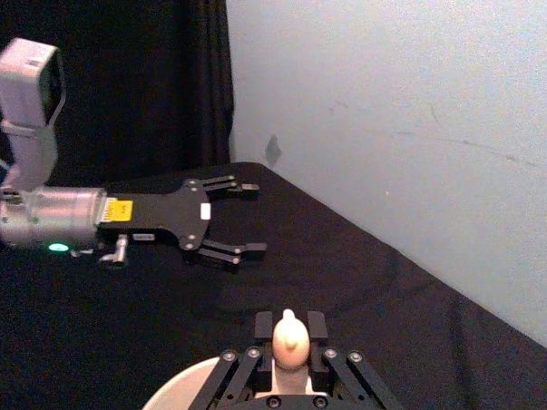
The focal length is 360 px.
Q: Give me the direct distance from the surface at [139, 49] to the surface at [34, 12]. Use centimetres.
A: 20.1
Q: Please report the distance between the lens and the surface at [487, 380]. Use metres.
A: 0.322
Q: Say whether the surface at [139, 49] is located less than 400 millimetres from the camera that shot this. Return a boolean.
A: false
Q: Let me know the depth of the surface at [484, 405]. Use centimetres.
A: 30.1
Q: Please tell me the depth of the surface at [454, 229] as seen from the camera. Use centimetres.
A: 43.3
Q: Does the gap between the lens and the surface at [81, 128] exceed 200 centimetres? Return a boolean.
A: false
